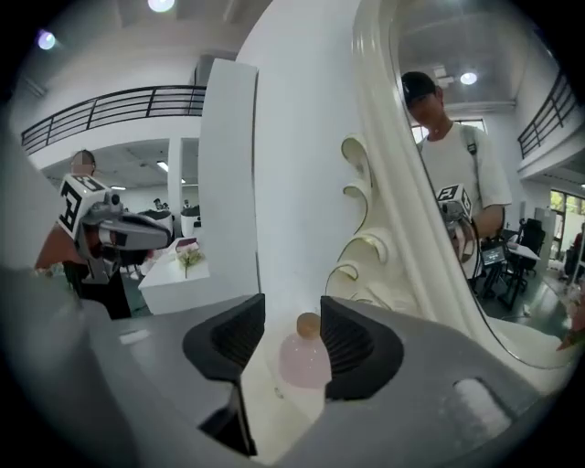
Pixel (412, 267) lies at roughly 109mm from the camera.
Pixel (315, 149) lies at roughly 262mm from the camera.
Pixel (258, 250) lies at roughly 693mm from the camera.
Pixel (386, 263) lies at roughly 140mm from the camera.
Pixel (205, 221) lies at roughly 534mm from the camera.
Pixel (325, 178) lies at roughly 253mm from the camera.
